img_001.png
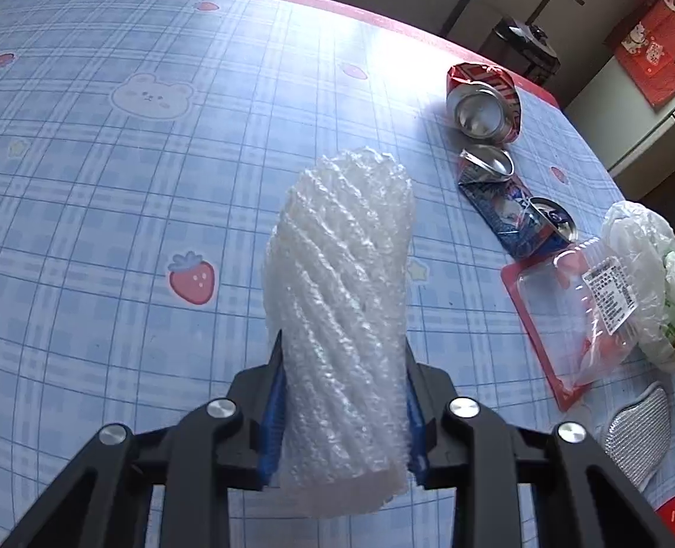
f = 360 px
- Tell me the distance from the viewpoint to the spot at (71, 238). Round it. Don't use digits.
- six inches
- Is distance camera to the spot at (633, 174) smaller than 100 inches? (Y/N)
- Y
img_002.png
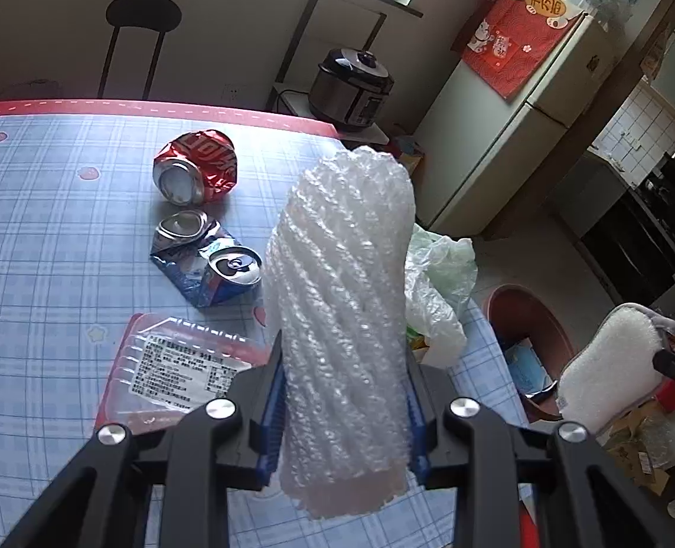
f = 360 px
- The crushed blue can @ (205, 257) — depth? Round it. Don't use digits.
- thirteen inches
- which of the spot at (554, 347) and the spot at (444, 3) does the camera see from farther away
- the spot at (444, 3)
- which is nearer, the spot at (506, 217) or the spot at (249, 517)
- the spot at (249, 517)
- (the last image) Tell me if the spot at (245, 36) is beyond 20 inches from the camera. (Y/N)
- Y
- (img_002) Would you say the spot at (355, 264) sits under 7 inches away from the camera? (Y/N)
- Y
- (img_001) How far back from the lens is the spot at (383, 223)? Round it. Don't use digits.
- four inches
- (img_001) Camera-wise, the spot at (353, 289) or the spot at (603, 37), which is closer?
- the spot at (353, 289)
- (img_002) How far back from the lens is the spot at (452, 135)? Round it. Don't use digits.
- sixty-three inches
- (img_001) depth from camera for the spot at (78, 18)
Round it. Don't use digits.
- nine inches
